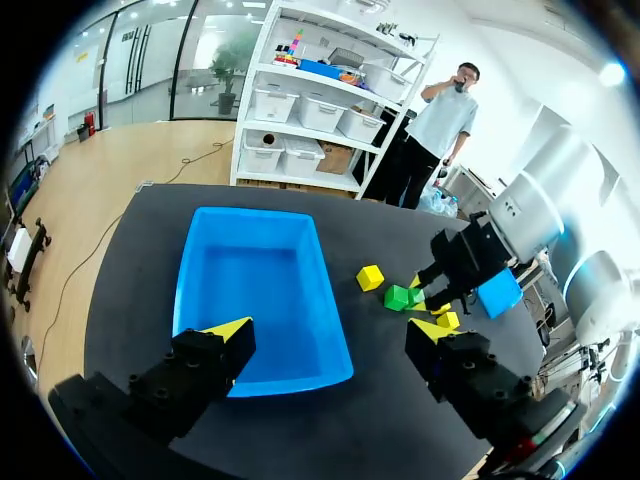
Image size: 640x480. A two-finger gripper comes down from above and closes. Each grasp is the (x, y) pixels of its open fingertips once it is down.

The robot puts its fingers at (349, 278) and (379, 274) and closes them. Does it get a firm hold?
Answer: Yes

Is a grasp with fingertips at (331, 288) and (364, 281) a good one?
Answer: No

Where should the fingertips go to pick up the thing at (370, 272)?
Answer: [[354, 268], [382, 291]]

